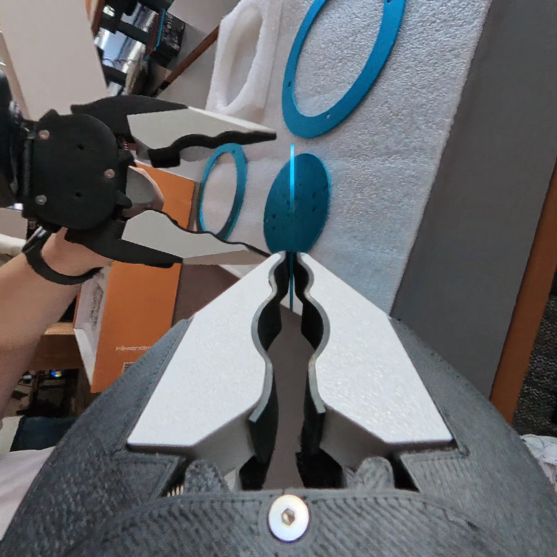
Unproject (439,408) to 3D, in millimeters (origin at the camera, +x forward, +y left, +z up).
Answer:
(69, -34, -27)

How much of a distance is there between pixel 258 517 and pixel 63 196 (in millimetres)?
229

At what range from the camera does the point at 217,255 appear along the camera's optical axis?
0.239 meters

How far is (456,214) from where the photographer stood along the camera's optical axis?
0.153 metres

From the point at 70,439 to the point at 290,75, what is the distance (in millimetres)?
295

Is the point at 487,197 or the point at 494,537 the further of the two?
the point at 487,197

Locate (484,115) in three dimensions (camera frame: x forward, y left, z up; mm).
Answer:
(148, -93, 74)

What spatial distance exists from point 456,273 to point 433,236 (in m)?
0.022

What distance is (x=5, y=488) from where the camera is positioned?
1.420 ft

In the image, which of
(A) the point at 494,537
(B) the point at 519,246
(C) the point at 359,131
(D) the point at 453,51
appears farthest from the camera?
(C) the point at 359,131

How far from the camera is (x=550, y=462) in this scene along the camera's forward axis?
0.587 metres

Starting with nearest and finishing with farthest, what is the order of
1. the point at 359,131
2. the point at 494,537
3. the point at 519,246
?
the point at 494,537
the point at 519,246
the point at 359,131

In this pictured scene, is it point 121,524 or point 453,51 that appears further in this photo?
point 453,51

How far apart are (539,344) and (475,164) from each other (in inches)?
28.36

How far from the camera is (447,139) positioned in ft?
0.528

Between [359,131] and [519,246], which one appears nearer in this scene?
[519,246]

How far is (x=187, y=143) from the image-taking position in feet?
0.800

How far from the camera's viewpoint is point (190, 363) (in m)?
0.083

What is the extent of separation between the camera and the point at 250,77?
313 millimetres

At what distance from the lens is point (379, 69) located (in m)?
0.197

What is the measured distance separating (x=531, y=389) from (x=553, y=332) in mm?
130

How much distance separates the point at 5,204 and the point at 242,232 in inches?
6.69

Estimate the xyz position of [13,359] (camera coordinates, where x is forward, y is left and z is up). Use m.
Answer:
(0.437, 0.328, -0.101)
